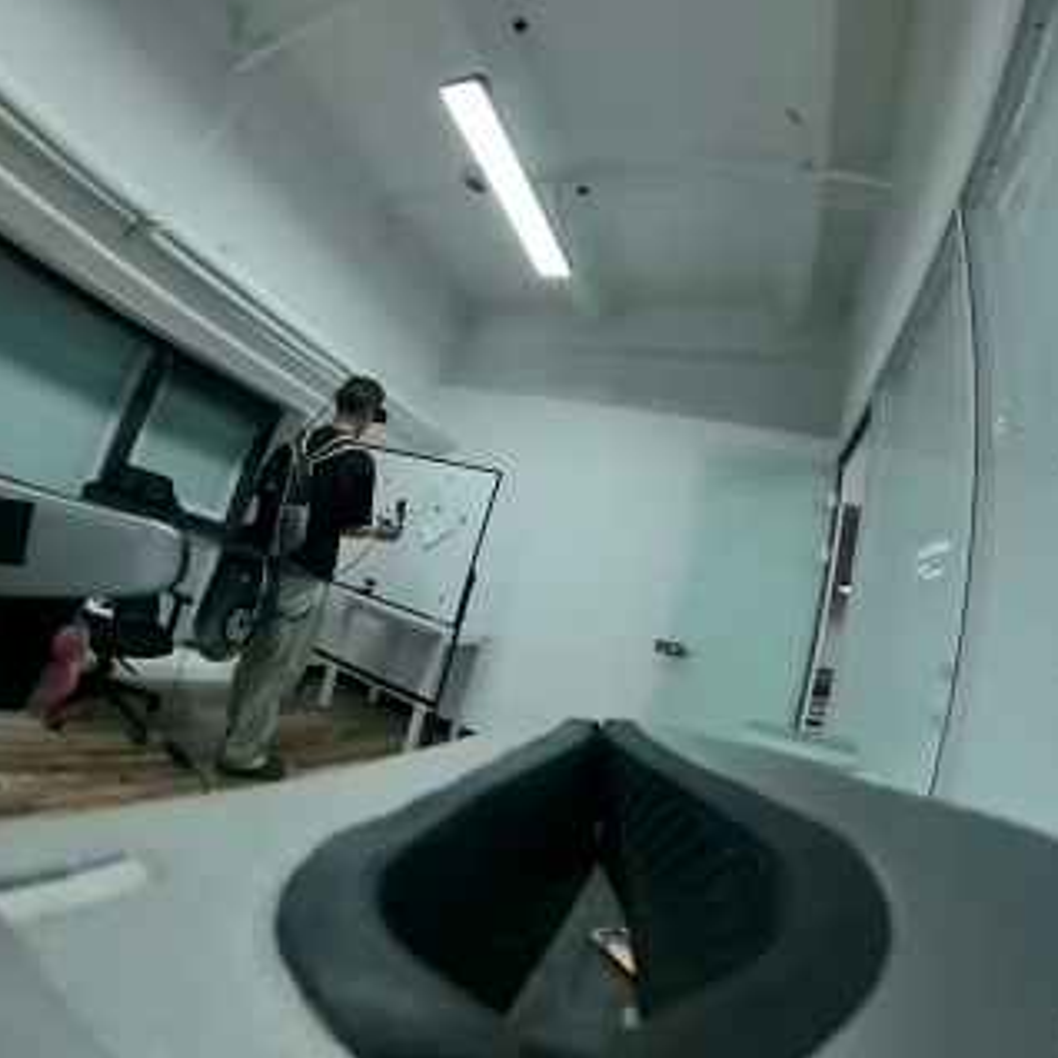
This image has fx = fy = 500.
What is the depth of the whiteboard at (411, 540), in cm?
304.4
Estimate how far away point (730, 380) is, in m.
3.54
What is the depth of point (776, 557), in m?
3.03
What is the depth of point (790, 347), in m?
3.49
